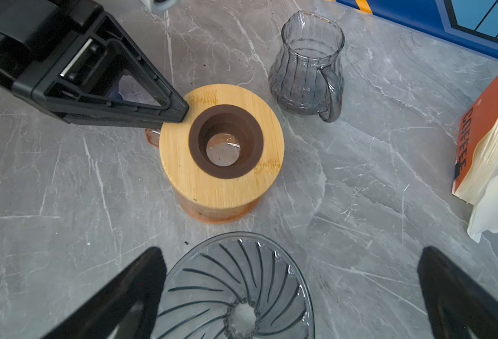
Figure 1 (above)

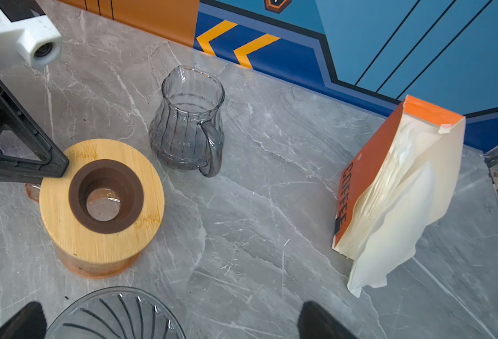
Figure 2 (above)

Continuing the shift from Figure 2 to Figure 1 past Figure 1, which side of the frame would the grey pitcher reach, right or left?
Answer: right
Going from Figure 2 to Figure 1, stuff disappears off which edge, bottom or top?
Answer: top
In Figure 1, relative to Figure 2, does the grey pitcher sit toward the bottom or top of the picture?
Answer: top
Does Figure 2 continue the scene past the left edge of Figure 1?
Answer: no
